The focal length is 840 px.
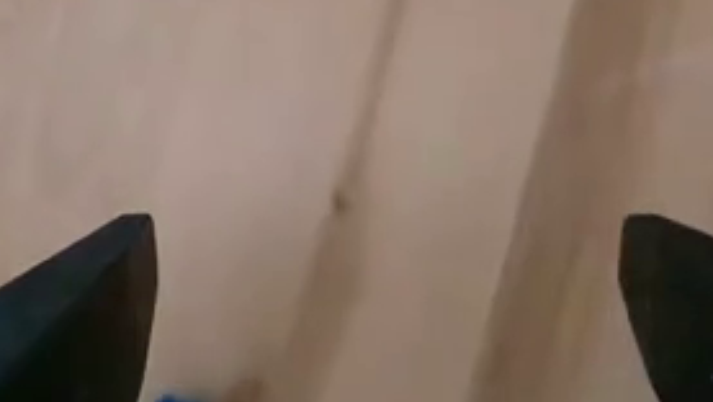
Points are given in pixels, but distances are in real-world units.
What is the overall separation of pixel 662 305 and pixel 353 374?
5.21 inches

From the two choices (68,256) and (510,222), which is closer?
(68,256)

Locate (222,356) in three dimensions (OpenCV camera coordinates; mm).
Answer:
(-35, 40, 221)

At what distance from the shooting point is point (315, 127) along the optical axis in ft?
0.72

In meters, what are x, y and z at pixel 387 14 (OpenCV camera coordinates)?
(0.008, -0.050, 0.220)

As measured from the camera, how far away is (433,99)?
220 mm

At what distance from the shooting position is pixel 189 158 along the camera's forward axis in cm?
22.0

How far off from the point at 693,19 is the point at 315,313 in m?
0.13

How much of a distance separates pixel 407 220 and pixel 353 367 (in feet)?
0.13

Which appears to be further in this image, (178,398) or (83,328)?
(178,398)

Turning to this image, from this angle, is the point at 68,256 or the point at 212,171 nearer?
the point at 68,256

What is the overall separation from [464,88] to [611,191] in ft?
0.15

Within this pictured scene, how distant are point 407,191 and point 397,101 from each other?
0.02 meters

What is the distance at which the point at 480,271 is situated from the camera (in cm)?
22.1

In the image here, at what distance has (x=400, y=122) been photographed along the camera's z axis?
0.723ft

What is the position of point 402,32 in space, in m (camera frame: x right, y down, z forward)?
(0.012, -0.045, 0.220)

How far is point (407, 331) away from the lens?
221 mm

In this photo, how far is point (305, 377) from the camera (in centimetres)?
22.1

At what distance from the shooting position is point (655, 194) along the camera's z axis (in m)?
0.22

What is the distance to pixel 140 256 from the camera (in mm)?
100

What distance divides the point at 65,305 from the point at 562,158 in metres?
0.17
